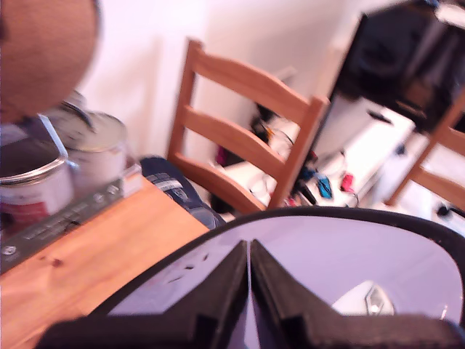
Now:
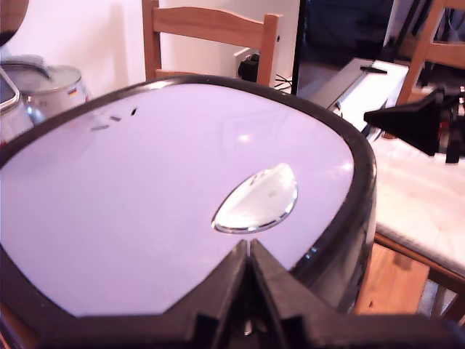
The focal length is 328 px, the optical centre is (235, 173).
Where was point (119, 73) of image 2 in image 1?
[147, 105]
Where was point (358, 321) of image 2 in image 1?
on the gripper
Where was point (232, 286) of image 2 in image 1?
on the gripper
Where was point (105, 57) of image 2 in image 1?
[137, 86]
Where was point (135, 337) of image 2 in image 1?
on the gripper
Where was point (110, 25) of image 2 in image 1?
[149, 57]
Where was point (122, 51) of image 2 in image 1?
[154, 82]
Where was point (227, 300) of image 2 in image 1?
on the gripper
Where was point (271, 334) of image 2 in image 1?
on the gripper
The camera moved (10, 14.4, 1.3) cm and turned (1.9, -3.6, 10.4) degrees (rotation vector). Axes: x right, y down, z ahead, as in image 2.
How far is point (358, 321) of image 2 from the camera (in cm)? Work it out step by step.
Match in image 1: it moves with the camera, so can't triangulate
Estimated depth ≈ 5.5 cm
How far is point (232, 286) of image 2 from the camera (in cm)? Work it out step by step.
Match in image 1: it moves with the camera, so can't triangulate
Estimated depth ≈ 9.3 cm
